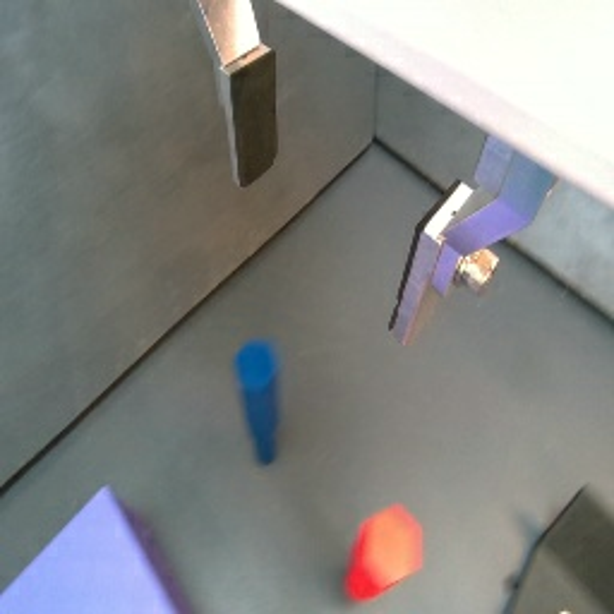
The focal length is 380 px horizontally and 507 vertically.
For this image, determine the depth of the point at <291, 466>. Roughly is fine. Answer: 0.27 m.
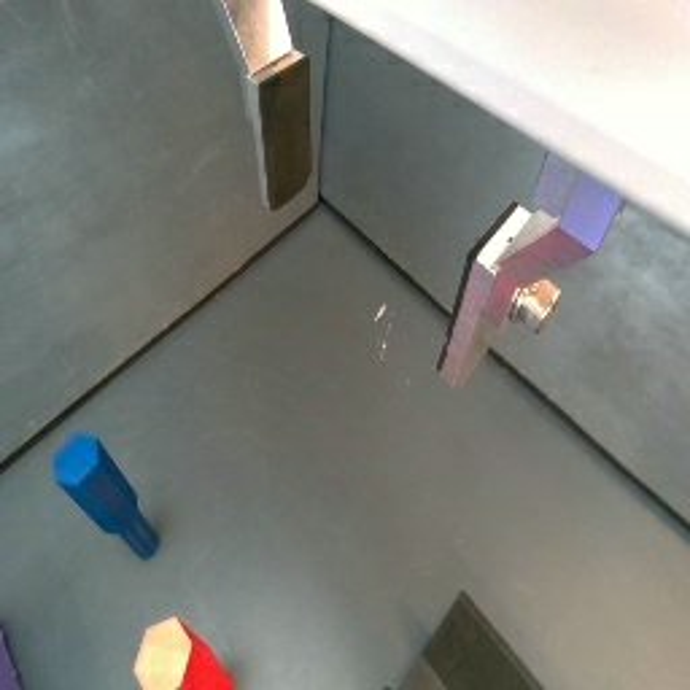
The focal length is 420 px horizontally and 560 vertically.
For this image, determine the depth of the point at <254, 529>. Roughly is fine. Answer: 0.29 m.
